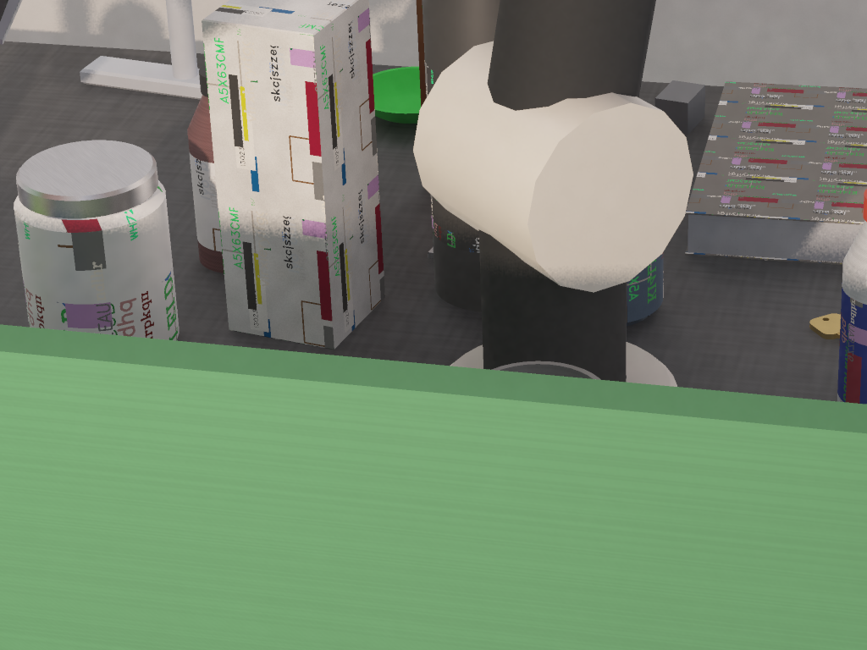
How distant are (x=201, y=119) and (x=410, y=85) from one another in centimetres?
30.1

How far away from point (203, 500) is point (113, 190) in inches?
19.33

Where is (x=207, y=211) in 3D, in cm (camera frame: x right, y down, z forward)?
(-14.0, -7.0, 156.1)

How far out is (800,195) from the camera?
157.6cm

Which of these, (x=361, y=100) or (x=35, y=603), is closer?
(x=35, y=603)

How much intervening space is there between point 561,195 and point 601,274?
0.185ft

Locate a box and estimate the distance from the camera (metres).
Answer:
(295, 166), 1.434 metres

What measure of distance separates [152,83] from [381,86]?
0.552ft

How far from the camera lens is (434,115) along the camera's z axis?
1.304 metres

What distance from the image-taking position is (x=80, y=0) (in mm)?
2060

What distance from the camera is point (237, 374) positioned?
92.5cm

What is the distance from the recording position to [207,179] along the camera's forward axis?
154.9cm

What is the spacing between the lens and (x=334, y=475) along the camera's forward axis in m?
0.935

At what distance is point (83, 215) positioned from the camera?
4.643 ft

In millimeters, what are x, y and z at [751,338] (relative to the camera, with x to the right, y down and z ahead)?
(186, 8, 1475)

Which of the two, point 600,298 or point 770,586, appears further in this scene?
point 600,298

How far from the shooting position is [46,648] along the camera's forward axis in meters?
1.011

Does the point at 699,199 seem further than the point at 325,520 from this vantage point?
Yes
